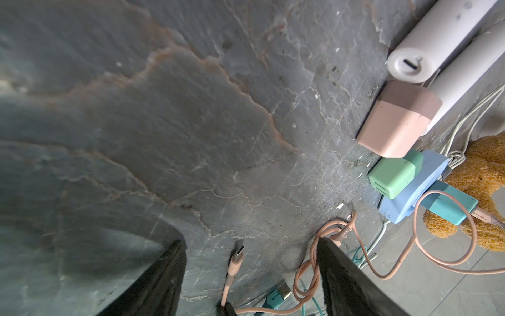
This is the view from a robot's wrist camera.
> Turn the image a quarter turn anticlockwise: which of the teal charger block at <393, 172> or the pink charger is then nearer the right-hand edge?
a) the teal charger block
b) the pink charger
a
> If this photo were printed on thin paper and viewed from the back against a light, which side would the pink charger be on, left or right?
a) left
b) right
a
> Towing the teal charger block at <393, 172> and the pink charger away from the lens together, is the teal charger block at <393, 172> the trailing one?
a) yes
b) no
b
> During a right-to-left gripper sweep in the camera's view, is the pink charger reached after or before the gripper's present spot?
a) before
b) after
a
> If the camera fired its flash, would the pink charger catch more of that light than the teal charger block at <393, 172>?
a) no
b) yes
b
